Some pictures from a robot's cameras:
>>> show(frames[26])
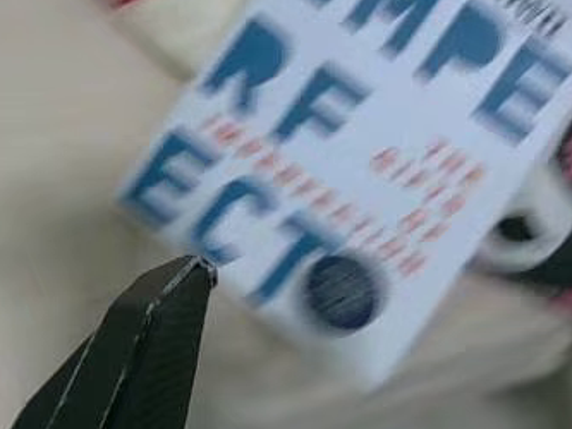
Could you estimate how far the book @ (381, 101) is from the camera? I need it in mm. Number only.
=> 297
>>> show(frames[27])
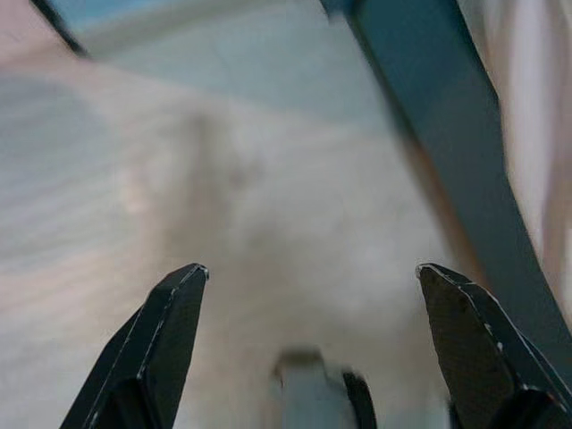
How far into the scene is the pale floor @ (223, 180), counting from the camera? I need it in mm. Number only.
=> 644
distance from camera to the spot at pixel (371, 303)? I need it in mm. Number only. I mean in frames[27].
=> 597
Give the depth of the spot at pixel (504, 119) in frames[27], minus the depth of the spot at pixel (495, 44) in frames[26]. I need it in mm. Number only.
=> 85
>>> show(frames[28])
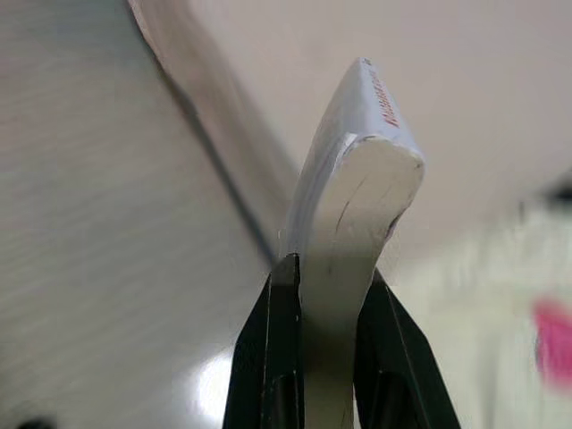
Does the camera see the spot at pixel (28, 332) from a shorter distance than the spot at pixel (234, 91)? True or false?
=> False
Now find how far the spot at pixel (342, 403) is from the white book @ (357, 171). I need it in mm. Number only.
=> 52
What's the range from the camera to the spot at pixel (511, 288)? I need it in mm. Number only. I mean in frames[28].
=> 325
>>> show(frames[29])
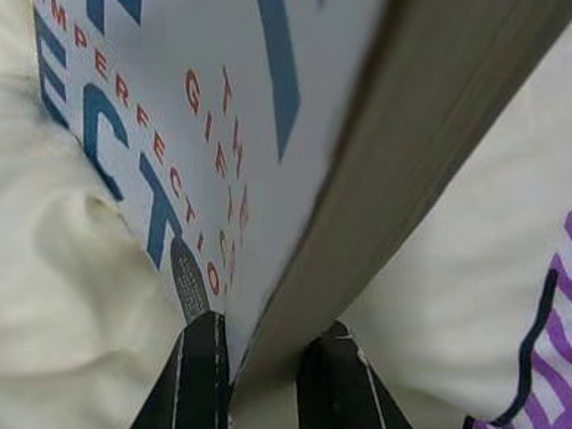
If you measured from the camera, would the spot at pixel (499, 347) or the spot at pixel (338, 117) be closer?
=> spot at pixel (338, 117)
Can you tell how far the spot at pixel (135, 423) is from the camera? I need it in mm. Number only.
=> 74
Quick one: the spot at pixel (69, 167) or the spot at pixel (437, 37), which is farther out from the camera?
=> spot at pixel (69, 167)
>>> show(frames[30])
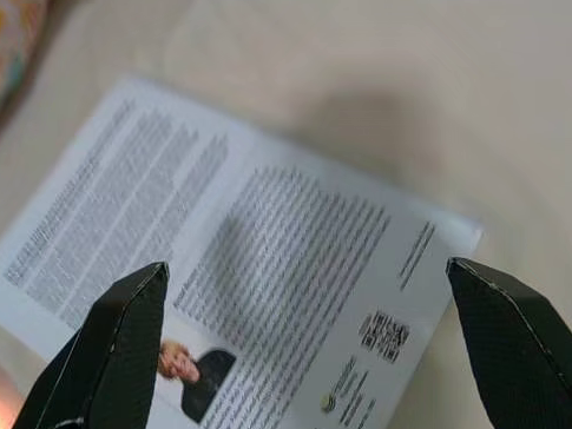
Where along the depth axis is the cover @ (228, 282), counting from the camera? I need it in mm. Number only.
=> 190
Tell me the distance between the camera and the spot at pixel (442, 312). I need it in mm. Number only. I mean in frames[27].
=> 97
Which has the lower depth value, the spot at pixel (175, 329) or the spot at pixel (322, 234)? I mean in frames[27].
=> spot at pixel (175, 329)
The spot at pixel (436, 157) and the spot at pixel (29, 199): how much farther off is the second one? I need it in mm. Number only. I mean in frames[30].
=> 48
